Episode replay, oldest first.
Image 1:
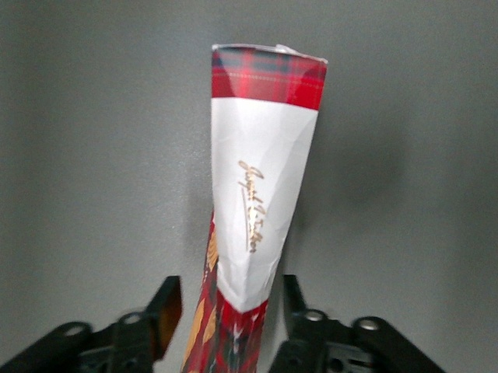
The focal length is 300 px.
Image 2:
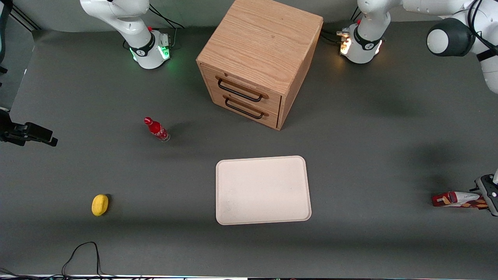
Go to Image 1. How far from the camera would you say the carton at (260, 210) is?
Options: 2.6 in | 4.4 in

4.4 in

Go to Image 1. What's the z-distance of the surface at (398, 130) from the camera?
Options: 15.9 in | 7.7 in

7.7 in

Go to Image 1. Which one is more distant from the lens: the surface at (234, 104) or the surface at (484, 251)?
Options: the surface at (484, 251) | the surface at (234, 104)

the surface at (484, 251)

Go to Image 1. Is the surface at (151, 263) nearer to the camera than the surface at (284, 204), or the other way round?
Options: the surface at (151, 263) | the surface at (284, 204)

the surface at (284, 204)

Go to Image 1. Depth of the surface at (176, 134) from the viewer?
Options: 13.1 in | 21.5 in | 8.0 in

8.0 in

